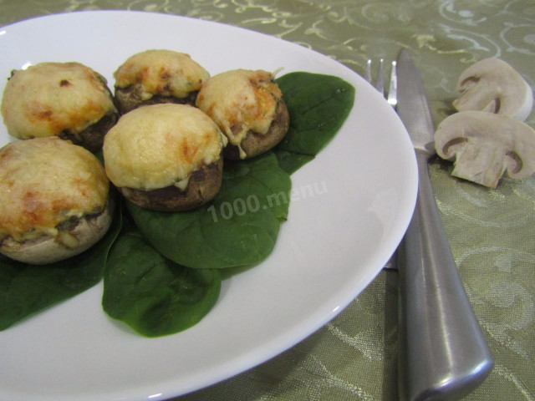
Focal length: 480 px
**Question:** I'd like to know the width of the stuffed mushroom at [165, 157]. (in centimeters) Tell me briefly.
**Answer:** Looks like 4.6cm.

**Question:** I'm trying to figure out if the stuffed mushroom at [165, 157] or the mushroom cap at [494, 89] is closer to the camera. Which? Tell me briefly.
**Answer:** Going with the stuffed mushroom.

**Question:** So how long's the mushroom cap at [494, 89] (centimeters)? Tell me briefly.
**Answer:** I'd put the mushroom cap at [494, 89] at 4.1cm.

